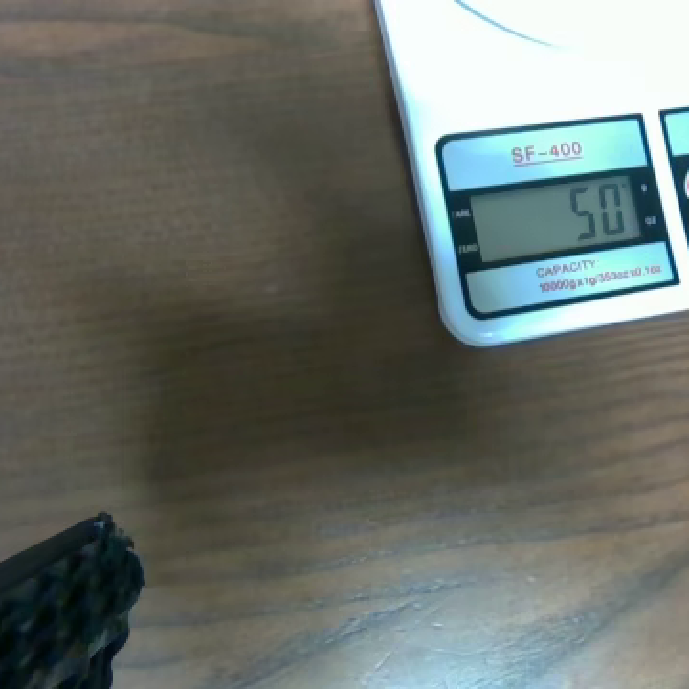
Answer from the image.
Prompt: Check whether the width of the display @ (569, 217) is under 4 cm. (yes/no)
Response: yes

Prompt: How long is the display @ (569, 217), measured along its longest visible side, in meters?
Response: It measures roughly 0.050 m.

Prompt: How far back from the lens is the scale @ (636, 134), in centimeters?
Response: Its depth is about 19.4 cm.

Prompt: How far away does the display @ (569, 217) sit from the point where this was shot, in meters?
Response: Roughly 0.188 m.

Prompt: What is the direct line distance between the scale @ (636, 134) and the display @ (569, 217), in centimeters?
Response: Somewhere around 3.6 cm.

